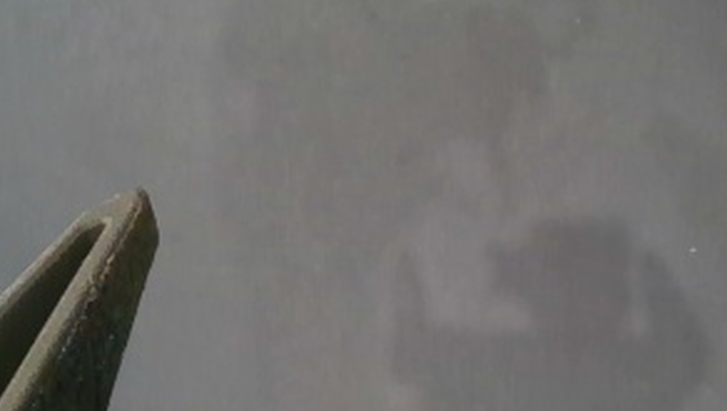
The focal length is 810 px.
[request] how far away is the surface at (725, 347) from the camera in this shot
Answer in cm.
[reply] 33.5
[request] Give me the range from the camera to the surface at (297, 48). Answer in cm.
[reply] 37.1
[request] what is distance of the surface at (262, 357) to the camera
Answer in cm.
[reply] 37.7
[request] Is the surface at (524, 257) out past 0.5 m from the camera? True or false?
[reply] false
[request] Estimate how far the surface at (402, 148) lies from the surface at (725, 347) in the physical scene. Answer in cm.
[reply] 16.4
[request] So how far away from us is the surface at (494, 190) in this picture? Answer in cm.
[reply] 35.5
